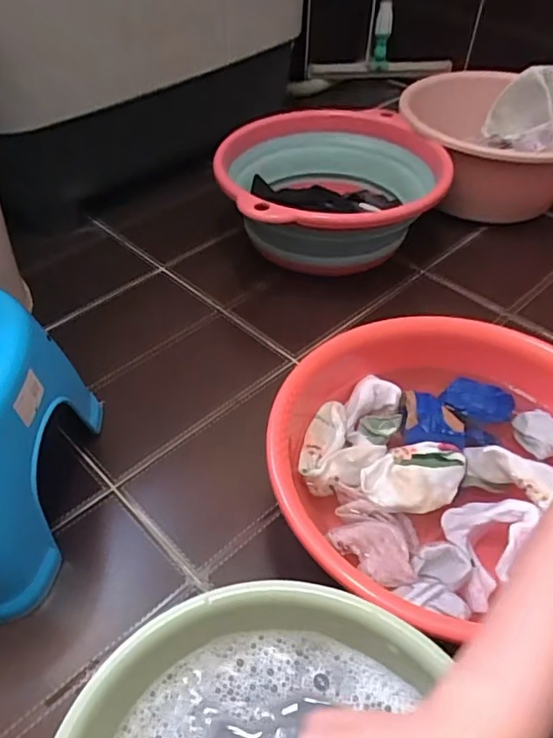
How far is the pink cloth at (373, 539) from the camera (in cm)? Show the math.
Opposite edges: (327, 533), (413, 564)
Real span ~ 8.4 cm
Span in pixels = sqrt((413 - 327)**2 + (564 - 533)**2) = 91 px
Focal length ~ 540 px
Distance = focal length * real span / span in pixels = 540 * 8.4 / 91 = 49.8 cm
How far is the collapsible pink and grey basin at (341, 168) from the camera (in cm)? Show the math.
Opposite edges: (213, 174), (454, 174)
Real span ~ 38.7 cm
Span in pixels = 454 - 213 = 241 px
Distance = focal length * real span / span in pixels = 540 * 38.7 / 241 = 86.7 cm
